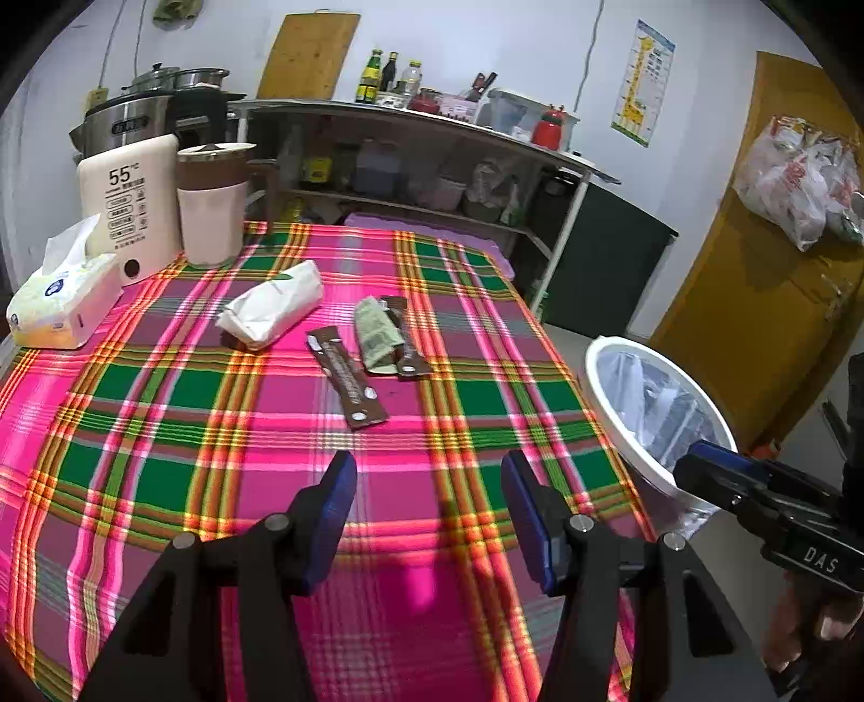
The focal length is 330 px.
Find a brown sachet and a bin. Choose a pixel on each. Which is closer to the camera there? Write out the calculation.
Brown sachet: at (348, 386), depth ≈ 21.5 cm
Bin: at (604, 367), depth ≈ 36.9 cm
Depths: 21.5 < 36.9
Closer to the camera: brown sachet
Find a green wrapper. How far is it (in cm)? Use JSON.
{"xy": [378, 335], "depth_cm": 24.6}
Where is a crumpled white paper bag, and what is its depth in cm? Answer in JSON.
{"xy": [273, 311], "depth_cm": 22.4}
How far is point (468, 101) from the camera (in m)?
0.911
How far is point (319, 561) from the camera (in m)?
0.072
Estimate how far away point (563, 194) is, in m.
1.132
